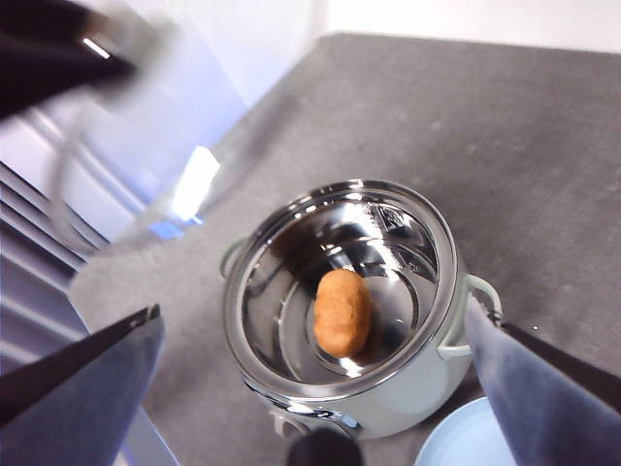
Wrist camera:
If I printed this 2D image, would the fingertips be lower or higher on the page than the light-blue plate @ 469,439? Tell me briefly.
In the 2D image, the fingertips appear higher than the light-blue plate @ 469,439.
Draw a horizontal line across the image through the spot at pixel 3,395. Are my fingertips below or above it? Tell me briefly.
In the image, the fingertips are above the spot at pixel 3,395.
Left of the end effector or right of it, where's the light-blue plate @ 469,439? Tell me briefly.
In this image, the light-blue plate @ 469,439 sits on the gripper's right.
